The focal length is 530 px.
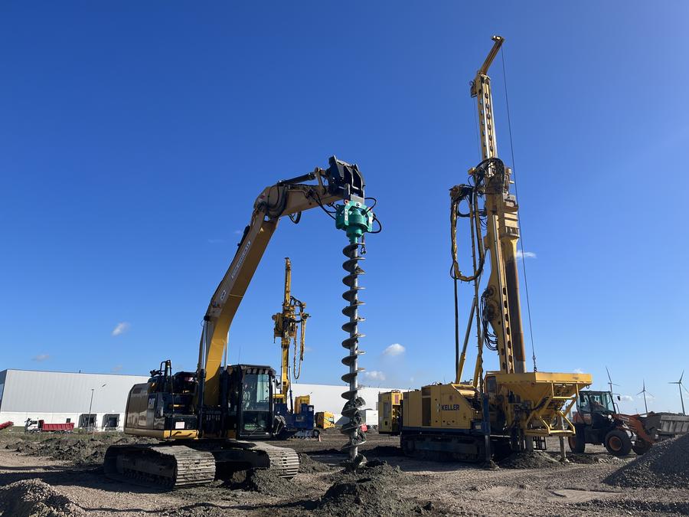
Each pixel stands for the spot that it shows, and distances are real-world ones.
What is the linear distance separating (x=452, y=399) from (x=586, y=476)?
6.48 meters

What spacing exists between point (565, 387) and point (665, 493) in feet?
23.2

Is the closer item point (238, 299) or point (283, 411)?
point (238, 299)

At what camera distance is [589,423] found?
23.6 m

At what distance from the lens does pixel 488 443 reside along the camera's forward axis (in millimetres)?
18484

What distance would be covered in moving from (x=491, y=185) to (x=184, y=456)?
16.2 m

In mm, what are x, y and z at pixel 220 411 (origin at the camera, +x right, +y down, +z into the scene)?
(-3259, 4011, 13922)

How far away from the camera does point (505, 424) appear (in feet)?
63.2

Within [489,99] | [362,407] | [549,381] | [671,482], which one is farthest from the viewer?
[489,99]

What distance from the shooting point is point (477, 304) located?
22047 mm

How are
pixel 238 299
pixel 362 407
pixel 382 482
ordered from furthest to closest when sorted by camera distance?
pixel 238 299 > pixel 382 482 > pixel 362 407

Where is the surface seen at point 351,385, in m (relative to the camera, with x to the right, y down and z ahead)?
(0.11, 1.98, 8.27)

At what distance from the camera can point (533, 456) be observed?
18.2 meters

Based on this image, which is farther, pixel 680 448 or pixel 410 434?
pixel 410 434

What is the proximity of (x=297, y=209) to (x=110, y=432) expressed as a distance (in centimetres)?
3937

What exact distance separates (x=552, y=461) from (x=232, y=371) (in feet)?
38.3

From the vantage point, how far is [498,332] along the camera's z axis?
68.4 feet

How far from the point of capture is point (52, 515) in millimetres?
8555

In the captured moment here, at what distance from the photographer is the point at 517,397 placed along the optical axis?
1895cm

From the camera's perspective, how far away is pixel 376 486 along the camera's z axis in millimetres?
9516

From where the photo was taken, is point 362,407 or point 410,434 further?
point 410,434

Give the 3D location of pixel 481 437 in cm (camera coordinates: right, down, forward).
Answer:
(497, 652, 1934)

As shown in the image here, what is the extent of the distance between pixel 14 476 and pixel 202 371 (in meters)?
6.62
